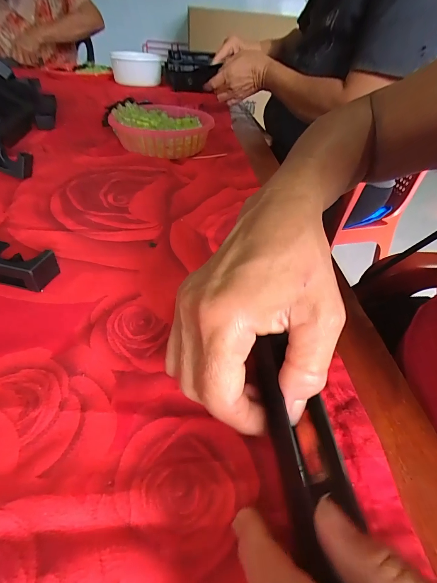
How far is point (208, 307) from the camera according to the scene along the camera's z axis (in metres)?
0.14

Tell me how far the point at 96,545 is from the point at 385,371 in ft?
0.68

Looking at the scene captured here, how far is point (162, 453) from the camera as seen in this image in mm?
171

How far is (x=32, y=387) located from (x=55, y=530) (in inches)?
3.25

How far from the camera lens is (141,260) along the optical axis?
297mm

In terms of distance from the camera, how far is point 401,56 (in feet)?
1.50

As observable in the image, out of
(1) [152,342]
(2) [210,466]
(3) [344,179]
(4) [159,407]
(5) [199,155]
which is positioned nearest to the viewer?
(2) [210,466]

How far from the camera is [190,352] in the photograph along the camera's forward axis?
16.4cm

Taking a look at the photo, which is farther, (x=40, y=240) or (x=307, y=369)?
(x=40, y=240)

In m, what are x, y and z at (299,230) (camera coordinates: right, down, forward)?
(0.042, -0.031, 0.159)

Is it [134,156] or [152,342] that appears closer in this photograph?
[152,342]

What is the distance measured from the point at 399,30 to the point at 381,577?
2.040 feet

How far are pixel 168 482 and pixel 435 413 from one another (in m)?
0.19

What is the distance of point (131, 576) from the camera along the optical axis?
12.9 centimetres

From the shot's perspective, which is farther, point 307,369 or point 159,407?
point 159,407

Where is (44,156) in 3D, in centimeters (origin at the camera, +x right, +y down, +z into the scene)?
(-25.8, -19.9, 45.8)

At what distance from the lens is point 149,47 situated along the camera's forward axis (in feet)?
4.82

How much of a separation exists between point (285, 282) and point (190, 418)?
0.10 m

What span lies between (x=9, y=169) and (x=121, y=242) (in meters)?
0.21

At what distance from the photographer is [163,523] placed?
0.15 metres

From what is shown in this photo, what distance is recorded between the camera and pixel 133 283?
0.27 metres

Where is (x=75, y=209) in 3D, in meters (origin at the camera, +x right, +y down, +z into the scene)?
(-0.165, -0.095, 0.357)

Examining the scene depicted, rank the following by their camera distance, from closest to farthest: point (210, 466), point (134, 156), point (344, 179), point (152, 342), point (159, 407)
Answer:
point (210, 466) → point (159, 407) → point (152, 342) → point (344, 179) → point (134, 156)
